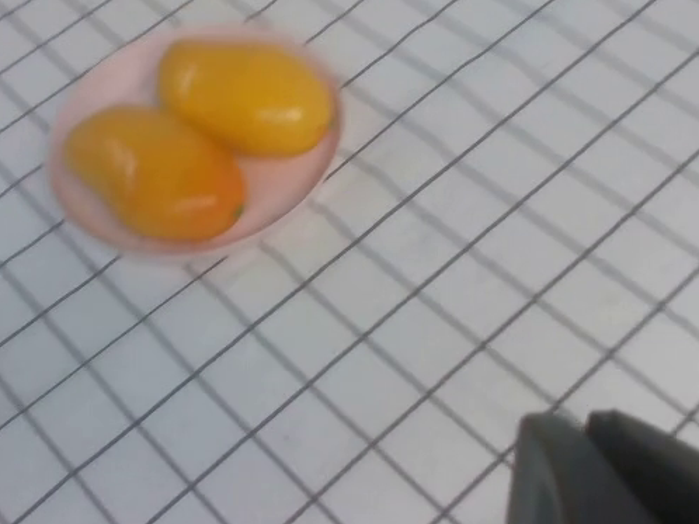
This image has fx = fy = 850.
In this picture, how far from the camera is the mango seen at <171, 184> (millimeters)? 455 mm
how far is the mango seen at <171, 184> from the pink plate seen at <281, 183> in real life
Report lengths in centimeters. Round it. 8 cm
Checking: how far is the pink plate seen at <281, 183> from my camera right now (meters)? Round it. 0.51 m
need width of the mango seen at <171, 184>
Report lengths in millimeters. 66 mm
